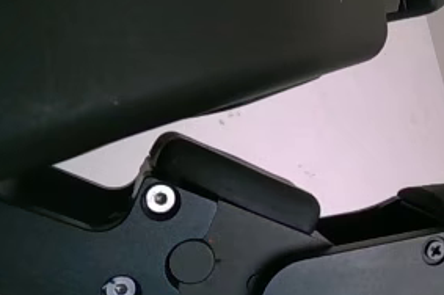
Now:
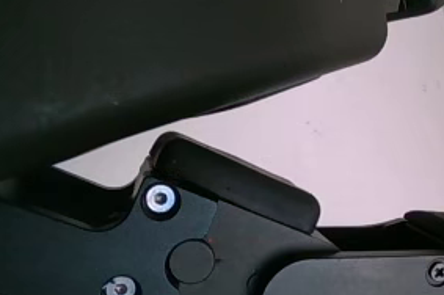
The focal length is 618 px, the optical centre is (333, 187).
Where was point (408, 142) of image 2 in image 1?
[397, 172]
